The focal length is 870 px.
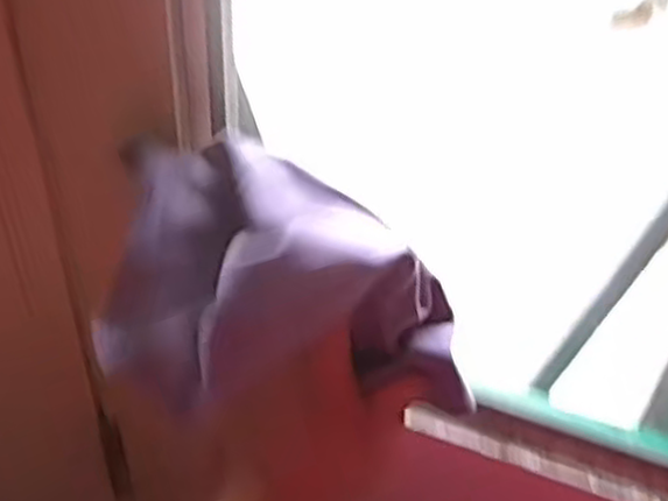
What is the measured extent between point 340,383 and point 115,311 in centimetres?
12.0

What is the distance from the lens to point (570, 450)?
0.478 meters

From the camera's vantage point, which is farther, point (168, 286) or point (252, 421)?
point (252, 421)

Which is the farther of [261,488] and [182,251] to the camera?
[261,488]

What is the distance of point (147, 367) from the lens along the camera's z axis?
15.09 inches

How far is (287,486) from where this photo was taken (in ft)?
1.521

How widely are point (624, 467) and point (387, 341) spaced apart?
0.154 metres

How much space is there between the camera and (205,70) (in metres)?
0.412

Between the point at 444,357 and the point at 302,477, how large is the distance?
101mm

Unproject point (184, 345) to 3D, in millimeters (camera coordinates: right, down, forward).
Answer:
(-66, 42, 386)

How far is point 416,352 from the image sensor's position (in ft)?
1.428

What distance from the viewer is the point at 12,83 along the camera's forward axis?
1.427ft

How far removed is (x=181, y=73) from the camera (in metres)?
0.406

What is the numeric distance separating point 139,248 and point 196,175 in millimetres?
46

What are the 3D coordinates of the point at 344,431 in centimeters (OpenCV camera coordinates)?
(0.5, 9.4, 45.2)

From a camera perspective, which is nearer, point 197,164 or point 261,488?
point 197,164

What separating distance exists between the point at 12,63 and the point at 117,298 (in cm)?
13.2

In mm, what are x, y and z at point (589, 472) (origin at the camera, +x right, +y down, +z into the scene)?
(138, 120, 473)

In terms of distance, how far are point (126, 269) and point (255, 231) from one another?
64 millimetres

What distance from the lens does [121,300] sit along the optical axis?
0.394 meters

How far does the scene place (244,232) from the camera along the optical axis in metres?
0.381
